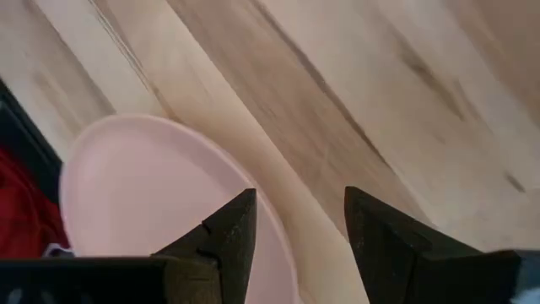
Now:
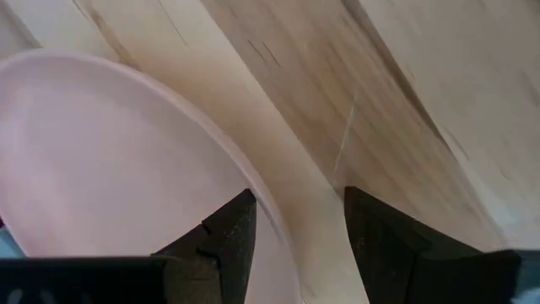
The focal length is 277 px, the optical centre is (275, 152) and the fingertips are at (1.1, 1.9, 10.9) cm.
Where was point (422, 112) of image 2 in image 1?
[375, 151]
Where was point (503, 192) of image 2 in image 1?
[436, 201]
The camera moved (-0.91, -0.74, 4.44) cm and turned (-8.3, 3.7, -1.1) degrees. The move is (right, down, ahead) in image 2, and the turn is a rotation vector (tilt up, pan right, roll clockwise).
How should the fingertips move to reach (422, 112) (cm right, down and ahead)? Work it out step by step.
In image 1: (375, 151)
Lens distortion: small
With the camera's turn undone = (375, 151) rotated by (8.3, -3.7, 1.1) degrees = (357, 113)
Parallax in x = 357 - 422 = -65 px
Pixels from centre = 357 - 275 = 82 px
Depth = (focal length · move right - pixels from centre · move ahead) / parallax = (277 · (-0.91) - 82 · 4.44) / (-65) = (-252.07 - 364.08) / (-65) = -616.15 / (-65) = 9.5 cm
Right of the camera = (x - centre x) · depth / focal length = (422 - 275) · 9.5 / 277 = 5.0 cm
Down from the camera = (y - centre y) · depth / focal length = (112 - 152) · 9.5 / 277 = -1.4 cm
From the fingertips = (right, down, depth) - fingertips = (5.0, -1.4, 9.5) - (1.1, 1.9, 10.9) = (3.9, -3.3, -1.4) cm
Between the fingers? no
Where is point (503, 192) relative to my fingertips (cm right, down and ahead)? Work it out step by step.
In image 1: (436, 201)
Lens distortion: small
With the camera's turn undone = (436, 201) rotated by (8.3, -3.7, 1.1) degrees = (410, 162)
Parallax in x = 410 - 503 = -93 px
Pixels from centre = 410 - 275 = 135 px
Depth = (focal length · move right - pixels from centre · move ahead) / parallax = (277 · (-0.91) - 135 · 4.44) / (-93) = (-252.07 - 599.4) / (-93) = -851.47 / (-93) = 9.2 cm
Right of the camera = (x - centre x) · depth / focal length = (503 - 275) · 9.2 / 277 = 7.6 cm
Down from the camera = (y - centre y) · depth / focal length = (192 - 152) · 9.2 / 277 = 1.3 cm
From the fingertips = (right, down, depth) - fingertips = (7.6, 1.3, 9.2) - (1.1, 1.9, 10.9) = (6.5, -0.6, -1.7) cm
Between the fingers? no
